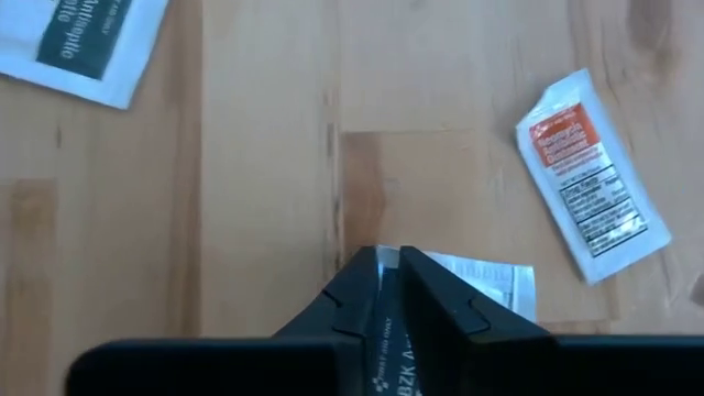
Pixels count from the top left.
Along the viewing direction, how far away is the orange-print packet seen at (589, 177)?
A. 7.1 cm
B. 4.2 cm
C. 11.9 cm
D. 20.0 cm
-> C.
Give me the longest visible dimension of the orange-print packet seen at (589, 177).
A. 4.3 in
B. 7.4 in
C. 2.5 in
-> C.
